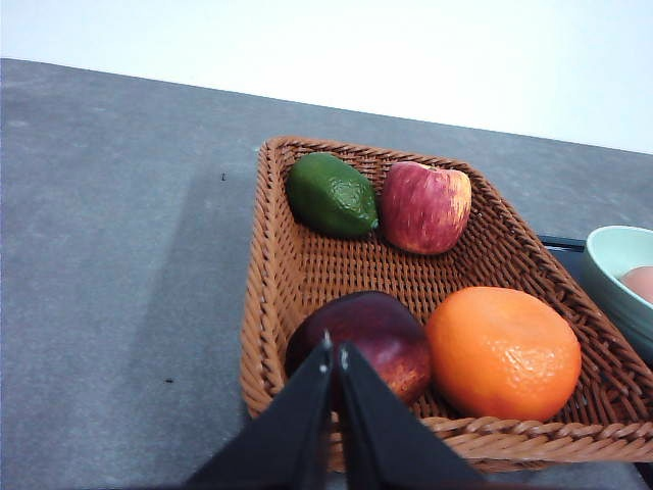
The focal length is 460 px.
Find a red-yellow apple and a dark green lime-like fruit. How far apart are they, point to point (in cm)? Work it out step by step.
Red-yellow apple: at (427, 207), depth ≈ 33.8 cm
Dark green lime-like fruit: at (331, 194), depth ≈ 34.8 cm
Difference in the image plane ≈ 7.1 cm
Depth difference = 34.8 − 33.8 = 1.0 cm
Total distance = √(difference in the image plane² + depth difference²) = √(7.1² + 1.0²) = 7.2 cm
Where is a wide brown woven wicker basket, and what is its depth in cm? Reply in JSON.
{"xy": [269, 307], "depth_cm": 21.4}
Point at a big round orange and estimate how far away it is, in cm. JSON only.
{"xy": [501, 353], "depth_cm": 21.5}
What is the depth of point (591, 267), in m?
0.327
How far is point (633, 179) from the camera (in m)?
0.693
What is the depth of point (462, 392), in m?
0.223
